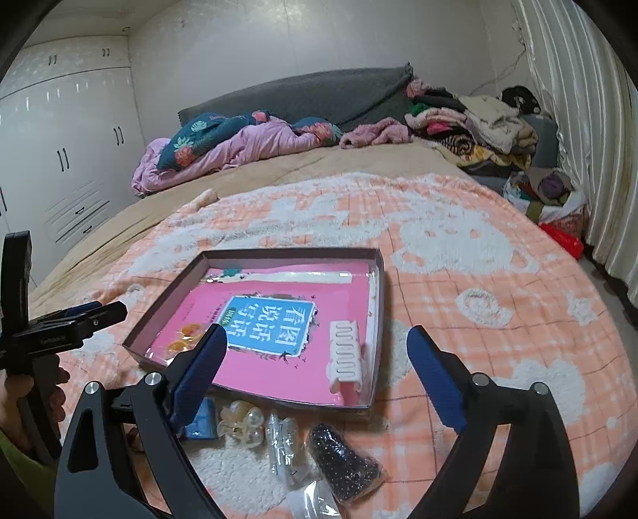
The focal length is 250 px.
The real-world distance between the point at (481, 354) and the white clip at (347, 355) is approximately 146 mm.
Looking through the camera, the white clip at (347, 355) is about 197 mm away.
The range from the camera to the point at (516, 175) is 1081 mm.
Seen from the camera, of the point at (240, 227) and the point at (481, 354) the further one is the point at (240, 227).
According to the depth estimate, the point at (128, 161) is 1922 mm from the camera.
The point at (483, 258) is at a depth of 323 mm.
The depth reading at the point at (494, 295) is 257 mm.
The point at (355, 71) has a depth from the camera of 1572 mm.
